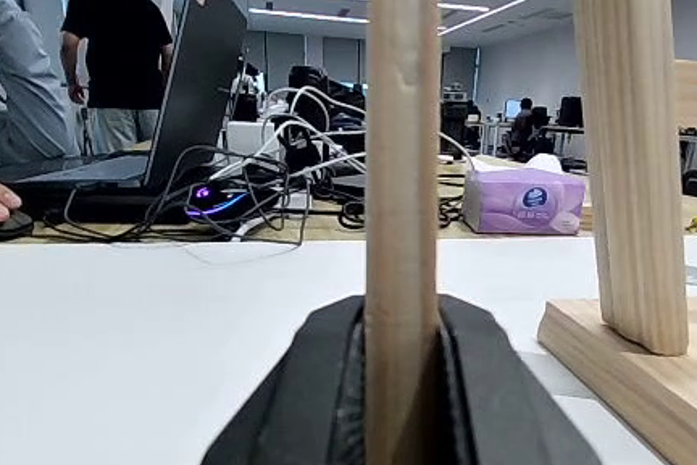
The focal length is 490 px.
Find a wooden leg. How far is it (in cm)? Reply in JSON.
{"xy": [625, 31], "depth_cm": 18.3}
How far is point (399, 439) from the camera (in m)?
0.079
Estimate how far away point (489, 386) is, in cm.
6.7
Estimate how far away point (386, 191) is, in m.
0.076
